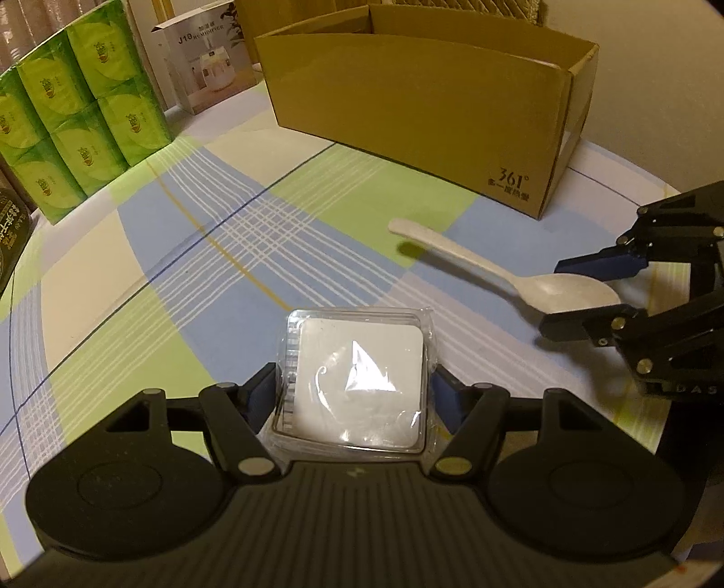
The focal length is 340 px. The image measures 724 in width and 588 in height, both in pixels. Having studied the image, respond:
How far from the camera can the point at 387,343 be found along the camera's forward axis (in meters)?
0.145

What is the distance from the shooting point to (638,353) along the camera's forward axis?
0.116 m

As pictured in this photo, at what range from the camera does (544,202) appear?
232mm

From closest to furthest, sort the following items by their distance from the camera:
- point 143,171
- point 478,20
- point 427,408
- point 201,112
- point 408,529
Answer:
point 408,529, point 427,408, point 478,20, point 143,171, point 201,112

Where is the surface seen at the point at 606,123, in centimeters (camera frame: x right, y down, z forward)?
(63.0, -42.0, 60.9)

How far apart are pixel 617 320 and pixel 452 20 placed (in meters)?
0.417

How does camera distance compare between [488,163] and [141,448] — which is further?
[488,163]

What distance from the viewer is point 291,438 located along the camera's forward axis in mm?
135

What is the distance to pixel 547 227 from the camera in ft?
0.803

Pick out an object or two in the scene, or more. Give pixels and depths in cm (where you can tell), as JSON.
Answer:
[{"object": "white product carton", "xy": [203, 68], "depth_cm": 43.8}, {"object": "spoon", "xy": [566, 291], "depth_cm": 16.5}, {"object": "clear plastic case", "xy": [357, 362]}, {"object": "open brown cardboard box", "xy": [407, 103], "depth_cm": 25.2}]

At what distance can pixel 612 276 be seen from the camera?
154 millimetres

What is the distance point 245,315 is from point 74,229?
1.143 ft

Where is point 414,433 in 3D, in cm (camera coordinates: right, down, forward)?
(2.4, 6.0, 13.0)

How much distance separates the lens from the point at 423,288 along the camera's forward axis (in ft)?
0.741

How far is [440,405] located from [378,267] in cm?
12.9

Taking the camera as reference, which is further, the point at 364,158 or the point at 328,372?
the point at 364,158

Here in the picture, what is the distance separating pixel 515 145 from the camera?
21.5 centimetres

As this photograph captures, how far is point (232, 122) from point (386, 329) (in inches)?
17.17
